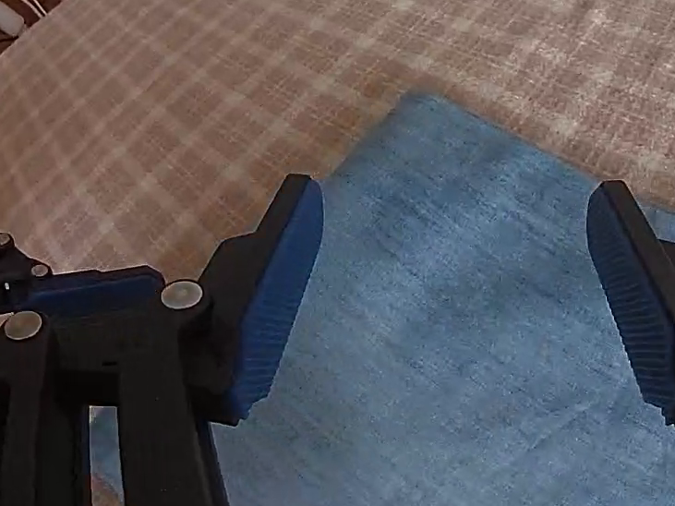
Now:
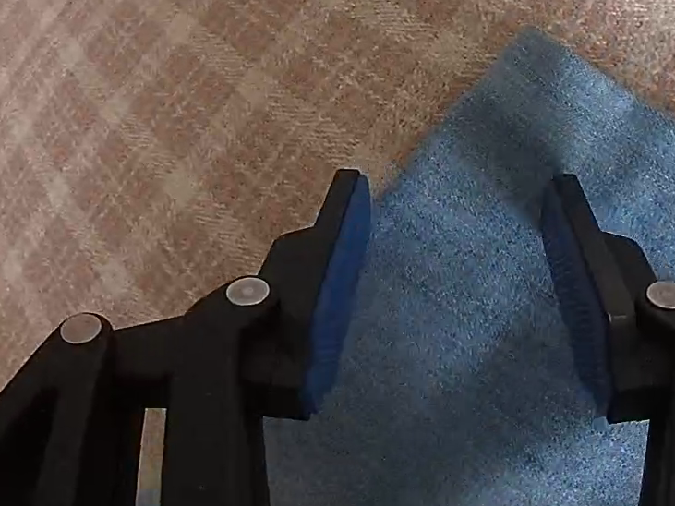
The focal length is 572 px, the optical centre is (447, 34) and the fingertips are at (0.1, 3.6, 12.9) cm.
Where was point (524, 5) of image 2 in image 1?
[416, 88]
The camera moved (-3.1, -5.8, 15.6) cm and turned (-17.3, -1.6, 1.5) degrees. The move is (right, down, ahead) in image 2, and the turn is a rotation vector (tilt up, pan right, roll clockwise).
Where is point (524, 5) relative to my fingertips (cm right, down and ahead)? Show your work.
Same point in image 1: (416, 88)
Lens distortion: small
With the camera's turn undone = (416, 88) rotated by (17.3, 1.6, -1.5) degrees = (431, -86)
Shift in x = 431 − 524 = -93 px
Pixels from centre = 431 − 447 = -16 px
Depth = (focal length × move right − pixels from centre × move ahead) ÷ shift = (572 × (-3.1) − (-16) × 15.6) ÷ (-93) = (-1773.2 − (-249.6)) ÷ (-93) = -1523.6 ÷ (-93) = 16.4 cm
Right of the camera = (x − centre x) × depth ÷ focal length = (524 − 447) × 16.4 ÷ 572 = 2.2 cm
Down from the camera = (y − centre y) × depth ÷ focal length = (5 − 34) × 16.4 ÷ 572 = -0.8 cm
Offset = (right, down, depth) − fingertips = (2.2, -0.8, 16.4) − (0.1, 3.6, 12.9) = (2.1, -4.4, 3.5) cm
Between the fingers? no
